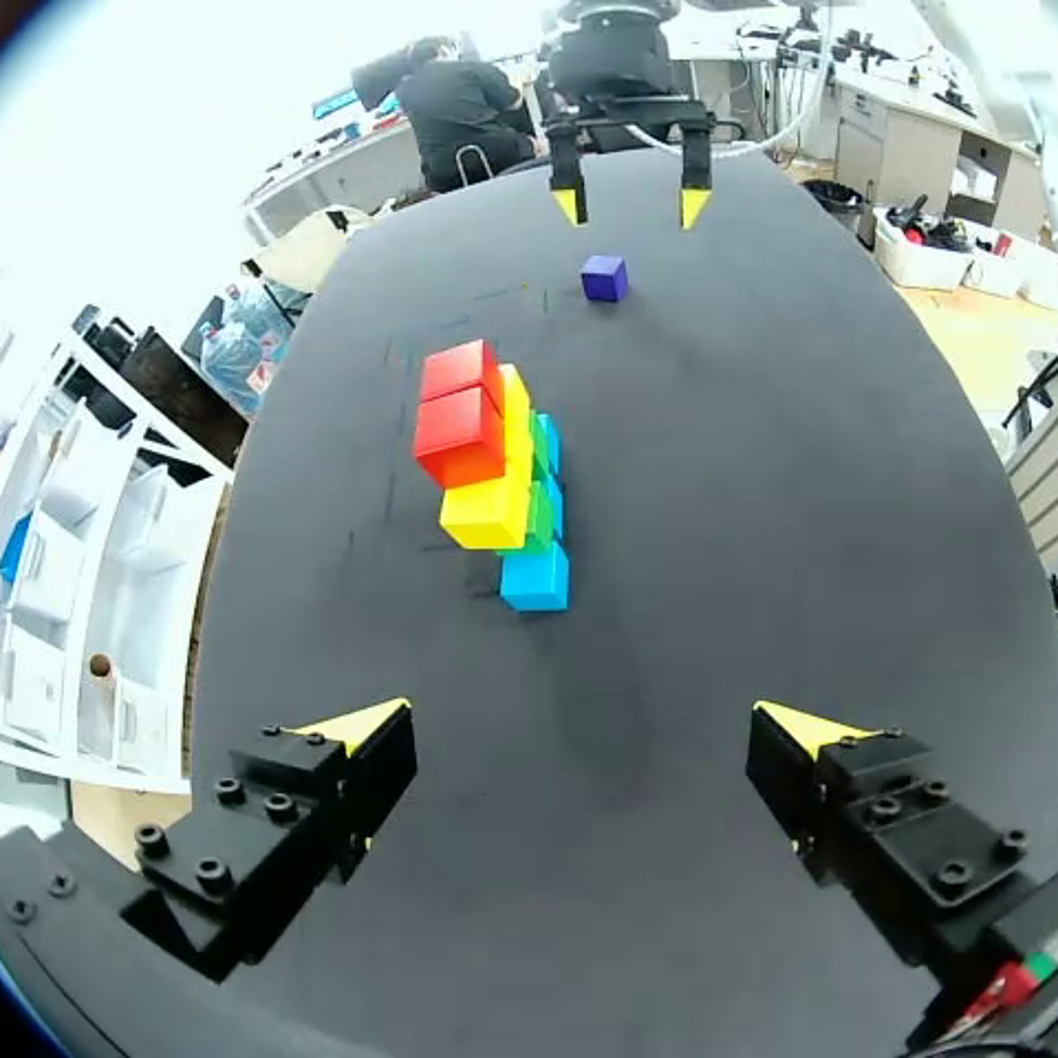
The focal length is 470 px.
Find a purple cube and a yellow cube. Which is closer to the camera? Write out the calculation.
Purple cube: at (605, 274), depth ~ 34.2 cm
Yellow cube: at (486, 512), depth ~ 19.5 cm
Depths: 19.5 < 34.2
Closer: yellow cube
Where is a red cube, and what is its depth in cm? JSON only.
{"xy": [457, 450], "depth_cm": 18.0}
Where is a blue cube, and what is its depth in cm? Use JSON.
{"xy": [536, 578], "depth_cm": 24.1}
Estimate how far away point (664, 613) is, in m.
0.251
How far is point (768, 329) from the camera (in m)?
0.324
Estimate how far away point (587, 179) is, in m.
0.507
